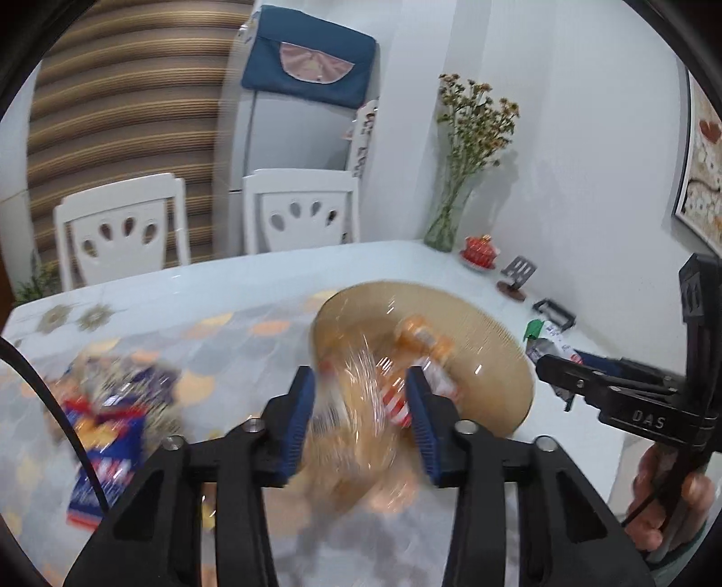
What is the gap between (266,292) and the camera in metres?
0.457

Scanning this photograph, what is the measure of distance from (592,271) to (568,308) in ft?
0.430

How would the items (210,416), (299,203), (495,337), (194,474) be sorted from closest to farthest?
(194,474), (210,416), (495,337), (299,203)

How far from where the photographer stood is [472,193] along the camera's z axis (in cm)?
78.3

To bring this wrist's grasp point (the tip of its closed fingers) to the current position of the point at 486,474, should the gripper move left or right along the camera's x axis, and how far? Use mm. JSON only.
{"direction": "right", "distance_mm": 35}

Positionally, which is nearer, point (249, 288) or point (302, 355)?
point (302, 355)

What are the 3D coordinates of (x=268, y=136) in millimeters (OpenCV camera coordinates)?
(-342, -631, 880)

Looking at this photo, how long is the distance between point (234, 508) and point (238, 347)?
305 mm

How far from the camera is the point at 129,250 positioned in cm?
47.9

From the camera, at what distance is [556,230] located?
602 mm

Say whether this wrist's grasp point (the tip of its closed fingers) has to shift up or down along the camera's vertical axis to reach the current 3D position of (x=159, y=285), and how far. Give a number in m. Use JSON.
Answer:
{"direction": "up", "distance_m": 0.065}

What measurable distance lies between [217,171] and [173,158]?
35.9cm

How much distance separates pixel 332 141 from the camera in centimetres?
103.9

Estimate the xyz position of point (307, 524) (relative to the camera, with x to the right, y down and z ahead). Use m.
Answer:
(-0.042, 0.185, 0.173)

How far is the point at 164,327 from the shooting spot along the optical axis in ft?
1.083

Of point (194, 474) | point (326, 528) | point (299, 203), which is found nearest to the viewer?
point (194, 474)

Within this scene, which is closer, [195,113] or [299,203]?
[299,203]

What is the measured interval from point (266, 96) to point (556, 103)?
96.1 centimetres

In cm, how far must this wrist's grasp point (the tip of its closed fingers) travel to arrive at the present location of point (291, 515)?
16.2

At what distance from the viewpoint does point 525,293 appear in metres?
0.704

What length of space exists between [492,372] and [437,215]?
23.55 inches

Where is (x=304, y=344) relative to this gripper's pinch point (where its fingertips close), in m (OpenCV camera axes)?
(-0.069, 0.020, 0.224)

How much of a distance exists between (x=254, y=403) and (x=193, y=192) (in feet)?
4.966

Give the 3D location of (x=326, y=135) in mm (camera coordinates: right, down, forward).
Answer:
(-133, -698, 1008)

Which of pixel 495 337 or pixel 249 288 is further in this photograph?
pixel 249 288

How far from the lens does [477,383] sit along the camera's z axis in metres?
0.327

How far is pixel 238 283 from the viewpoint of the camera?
0.462 metres
